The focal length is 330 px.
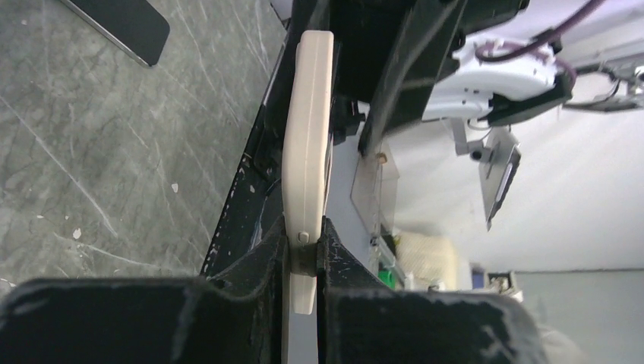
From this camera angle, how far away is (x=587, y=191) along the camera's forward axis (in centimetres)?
138.4

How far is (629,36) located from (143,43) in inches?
34.96

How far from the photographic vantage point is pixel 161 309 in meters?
0.032

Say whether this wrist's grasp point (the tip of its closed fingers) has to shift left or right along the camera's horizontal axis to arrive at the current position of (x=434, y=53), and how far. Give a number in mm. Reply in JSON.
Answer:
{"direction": "right", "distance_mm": 64}

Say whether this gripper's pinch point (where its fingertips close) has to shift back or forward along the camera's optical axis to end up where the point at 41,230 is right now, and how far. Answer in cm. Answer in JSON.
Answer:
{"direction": "forward", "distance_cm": 9.6}

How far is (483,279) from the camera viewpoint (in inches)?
94.96

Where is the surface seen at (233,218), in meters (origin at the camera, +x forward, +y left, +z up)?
(0.430, 0.115, -0.046)

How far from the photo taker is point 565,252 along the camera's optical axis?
1.988m

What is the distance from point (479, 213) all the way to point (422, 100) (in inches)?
63.75

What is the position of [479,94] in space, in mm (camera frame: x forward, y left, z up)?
(446, -217, 122)

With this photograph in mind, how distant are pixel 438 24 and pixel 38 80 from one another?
0.300 meters

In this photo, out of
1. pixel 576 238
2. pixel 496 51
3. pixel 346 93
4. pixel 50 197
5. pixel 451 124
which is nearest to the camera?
pixel 346 93

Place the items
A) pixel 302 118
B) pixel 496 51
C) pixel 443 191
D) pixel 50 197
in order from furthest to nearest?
pixel 443 191
pixel 496 51
pixel 50 197
pixel 302 118

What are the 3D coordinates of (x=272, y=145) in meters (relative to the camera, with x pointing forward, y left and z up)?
(0.519, 0.076, 0.061)

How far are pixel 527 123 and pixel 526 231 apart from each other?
954 millimetres

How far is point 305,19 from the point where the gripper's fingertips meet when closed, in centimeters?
8.9

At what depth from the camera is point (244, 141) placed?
1.570 ft

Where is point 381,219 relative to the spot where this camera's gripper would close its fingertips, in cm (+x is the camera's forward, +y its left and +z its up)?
(81.2, -18.1, -8.7)

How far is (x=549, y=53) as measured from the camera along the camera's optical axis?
1.293 feet

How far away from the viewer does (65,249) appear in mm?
257

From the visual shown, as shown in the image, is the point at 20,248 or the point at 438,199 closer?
the point at 20,248

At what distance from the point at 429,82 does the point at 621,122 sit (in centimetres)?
124.2

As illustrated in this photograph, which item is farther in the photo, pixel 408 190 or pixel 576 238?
pixel 576 238

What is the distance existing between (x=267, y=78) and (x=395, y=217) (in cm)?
129.3

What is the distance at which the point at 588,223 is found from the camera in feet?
5.372

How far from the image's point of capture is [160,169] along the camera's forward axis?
34.4 cm

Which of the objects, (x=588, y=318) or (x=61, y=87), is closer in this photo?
(x=61, y=87)
